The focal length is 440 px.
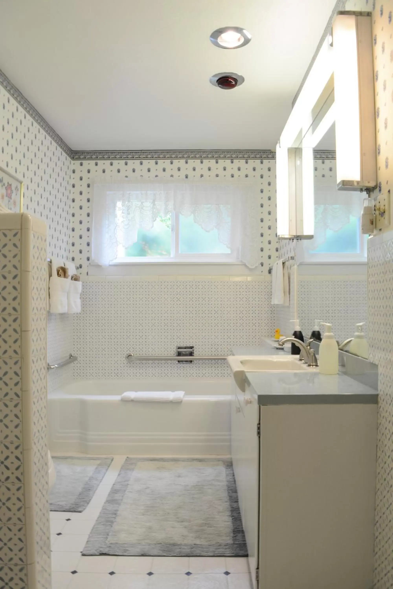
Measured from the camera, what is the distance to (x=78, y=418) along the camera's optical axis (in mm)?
3307

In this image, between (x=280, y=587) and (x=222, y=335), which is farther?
(x=222, y=335)

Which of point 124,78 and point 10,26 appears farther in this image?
point 124,78

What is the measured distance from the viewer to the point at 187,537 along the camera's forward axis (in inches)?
83.3

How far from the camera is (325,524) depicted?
1.49 m

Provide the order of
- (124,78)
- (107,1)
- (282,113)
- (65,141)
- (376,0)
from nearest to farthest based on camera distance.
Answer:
1. (376,0)
2. (107,1)
3. (124,78)
4. (282,113)
5. (65,141)

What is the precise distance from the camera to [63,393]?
351cm

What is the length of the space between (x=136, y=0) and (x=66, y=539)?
99.1 inches

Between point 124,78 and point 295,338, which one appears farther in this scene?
point 124,78

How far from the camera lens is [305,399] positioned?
1498 millimetres

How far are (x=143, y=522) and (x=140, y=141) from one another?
2.91 metres

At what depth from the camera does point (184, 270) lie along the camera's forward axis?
4.05 meters

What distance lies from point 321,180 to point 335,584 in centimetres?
181

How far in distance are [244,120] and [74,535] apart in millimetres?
2895

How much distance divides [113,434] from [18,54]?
2.52 metres

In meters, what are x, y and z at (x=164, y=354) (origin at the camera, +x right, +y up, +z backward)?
(-0.29, -0.54, -4.02)

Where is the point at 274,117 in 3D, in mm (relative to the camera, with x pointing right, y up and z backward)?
(576, 1309, -3279)

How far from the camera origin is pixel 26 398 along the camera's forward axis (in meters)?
1.31

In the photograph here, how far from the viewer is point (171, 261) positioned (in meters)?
4.05

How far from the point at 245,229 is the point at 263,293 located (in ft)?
1.98

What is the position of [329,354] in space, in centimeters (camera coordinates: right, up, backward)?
(58, -26, -194)

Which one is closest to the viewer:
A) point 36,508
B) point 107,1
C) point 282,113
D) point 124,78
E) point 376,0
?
point 36,508

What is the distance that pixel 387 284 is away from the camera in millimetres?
1521
